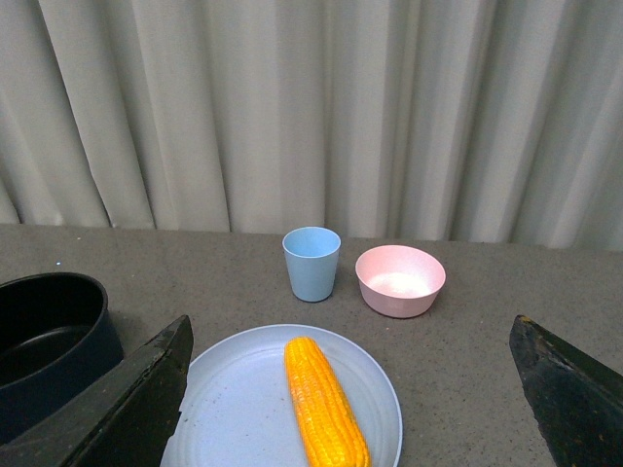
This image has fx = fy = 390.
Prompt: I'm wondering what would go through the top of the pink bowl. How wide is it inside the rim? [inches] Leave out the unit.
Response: 4.4

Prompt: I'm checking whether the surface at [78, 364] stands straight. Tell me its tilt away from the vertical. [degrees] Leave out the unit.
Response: 7

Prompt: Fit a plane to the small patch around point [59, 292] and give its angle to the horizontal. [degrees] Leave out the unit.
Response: 88

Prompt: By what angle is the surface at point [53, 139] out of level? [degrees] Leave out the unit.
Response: 84

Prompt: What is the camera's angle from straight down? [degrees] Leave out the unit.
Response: 60

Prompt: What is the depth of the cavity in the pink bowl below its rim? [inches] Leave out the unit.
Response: 1.8

